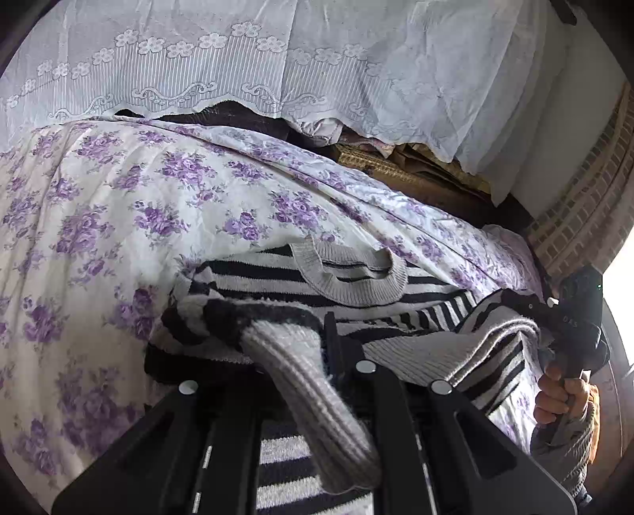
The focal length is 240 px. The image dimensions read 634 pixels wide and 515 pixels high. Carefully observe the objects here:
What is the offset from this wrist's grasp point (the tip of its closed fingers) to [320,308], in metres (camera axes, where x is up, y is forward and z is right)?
(-0.011, 0.098, 0.006)

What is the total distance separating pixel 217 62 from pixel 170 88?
0.334 feet

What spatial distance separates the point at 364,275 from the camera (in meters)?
0.272

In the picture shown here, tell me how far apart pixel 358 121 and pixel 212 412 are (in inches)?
21.03

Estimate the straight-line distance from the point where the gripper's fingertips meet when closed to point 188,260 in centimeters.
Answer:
13.7

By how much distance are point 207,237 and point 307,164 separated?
194 mm

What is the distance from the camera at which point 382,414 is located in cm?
5.6

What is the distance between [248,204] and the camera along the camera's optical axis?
0.282 meters

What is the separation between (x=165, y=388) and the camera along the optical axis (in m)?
0.121

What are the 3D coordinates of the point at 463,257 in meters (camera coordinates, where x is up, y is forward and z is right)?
(0.006, 0.399, 0.283)

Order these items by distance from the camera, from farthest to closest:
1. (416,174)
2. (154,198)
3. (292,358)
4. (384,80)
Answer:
(416,174)
(384,80)
(154,198)
(292,358)

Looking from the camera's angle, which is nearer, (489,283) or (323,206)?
(323,206)

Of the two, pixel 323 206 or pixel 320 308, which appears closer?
pixel 320 308

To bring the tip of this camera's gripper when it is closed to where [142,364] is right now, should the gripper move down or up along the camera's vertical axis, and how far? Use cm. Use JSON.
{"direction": "down", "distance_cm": 3.5}

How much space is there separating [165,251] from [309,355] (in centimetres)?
18.1

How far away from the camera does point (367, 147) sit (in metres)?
0.535

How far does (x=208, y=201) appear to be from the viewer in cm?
25.5

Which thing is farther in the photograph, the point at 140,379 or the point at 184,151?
the point at 184,151

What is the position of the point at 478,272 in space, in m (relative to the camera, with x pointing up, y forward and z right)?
(-0.024, 0.401, 0.323)

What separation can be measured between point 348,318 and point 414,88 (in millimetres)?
488

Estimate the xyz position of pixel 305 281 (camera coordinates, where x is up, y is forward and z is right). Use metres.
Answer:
(-0.021, 0.241, -0.009)

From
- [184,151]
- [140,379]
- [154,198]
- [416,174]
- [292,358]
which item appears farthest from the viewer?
[416,174]

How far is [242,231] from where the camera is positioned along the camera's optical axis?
9.99 inches

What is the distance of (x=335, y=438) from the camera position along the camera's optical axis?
5.2 centimetres

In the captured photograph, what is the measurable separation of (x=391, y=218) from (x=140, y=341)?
1.175ft

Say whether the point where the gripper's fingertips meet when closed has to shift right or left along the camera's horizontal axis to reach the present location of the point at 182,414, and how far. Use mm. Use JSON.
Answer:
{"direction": "left", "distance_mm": 38}

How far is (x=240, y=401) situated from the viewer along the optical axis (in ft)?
0.209
